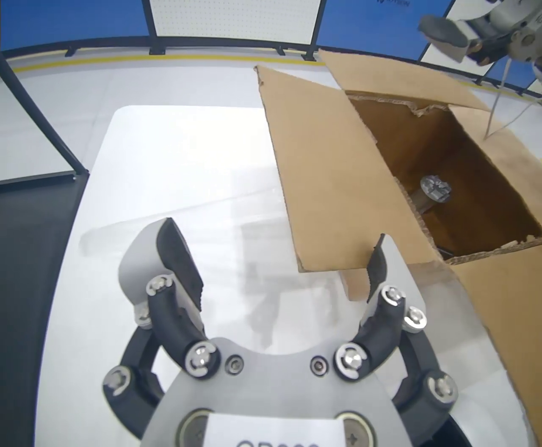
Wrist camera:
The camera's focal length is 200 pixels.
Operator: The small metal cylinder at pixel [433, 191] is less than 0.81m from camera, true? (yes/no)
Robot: Yes.
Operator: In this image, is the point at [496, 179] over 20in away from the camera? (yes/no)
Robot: No.
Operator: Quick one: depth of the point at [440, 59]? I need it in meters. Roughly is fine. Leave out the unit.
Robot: 2.29
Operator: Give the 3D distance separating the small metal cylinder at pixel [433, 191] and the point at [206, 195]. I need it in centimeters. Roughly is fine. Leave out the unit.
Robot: 38
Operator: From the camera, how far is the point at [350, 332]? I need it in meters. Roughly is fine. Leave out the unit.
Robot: 0.26
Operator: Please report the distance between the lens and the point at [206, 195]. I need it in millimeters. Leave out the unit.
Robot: 332
